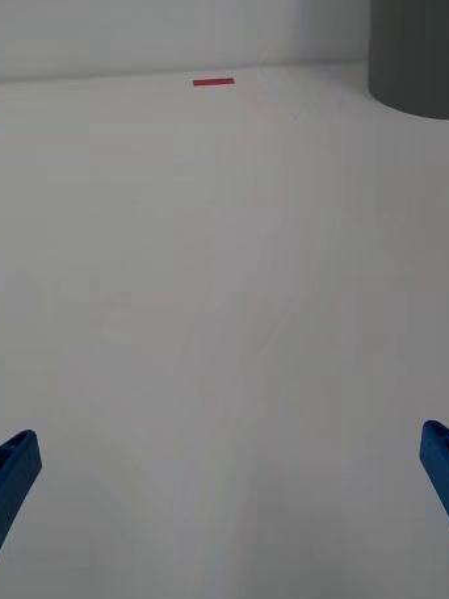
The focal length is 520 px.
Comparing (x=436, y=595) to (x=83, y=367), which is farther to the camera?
(x=83, y=367)

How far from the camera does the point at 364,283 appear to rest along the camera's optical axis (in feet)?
0.978

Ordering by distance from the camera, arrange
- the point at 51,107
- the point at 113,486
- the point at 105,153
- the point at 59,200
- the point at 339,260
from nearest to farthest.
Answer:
the point at 113,486 → the point at 339,260 → the point at 59,200 → the point at 105,153 → the point at 51,107

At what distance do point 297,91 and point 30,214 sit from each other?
31.2 centimetres

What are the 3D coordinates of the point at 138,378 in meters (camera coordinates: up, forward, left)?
(-0.039, 0.252, 0.042)

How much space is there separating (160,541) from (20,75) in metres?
0.565

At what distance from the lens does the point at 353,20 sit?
566 mm

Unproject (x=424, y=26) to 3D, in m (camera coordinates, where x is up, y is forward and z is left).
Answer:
(0.231, 0.429, -0.170)

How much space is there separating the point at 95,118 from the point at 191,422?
371 mm

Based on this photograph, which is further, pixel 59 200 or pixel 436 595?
pixel 59 200

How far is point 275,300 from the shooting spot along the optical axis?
291 mm

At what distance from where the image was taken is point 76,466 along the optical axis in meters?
0.217

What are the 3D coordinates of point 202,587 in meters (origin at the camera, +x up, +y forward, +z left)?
(-0.100, 0.179, 0.007)

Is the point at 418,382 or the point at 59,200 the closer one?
the point at 418,382

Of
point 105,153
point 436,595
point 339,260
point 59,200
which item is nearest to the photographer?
point 436,595

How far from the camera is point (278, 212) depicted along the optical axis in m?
0.359

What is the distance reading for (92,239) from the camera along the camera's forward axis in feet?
1.127

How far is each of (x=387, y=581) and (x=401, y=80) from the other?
0.435 m

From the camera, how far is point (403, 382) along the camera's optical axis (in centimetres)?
24.2

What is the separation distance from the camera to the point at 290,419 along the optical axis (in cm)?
23.0

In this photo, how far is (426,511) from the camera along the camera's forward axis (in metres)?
0.195

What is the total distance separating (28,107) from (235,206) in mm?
298

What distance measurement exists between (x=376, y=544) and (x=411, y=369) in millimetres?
89
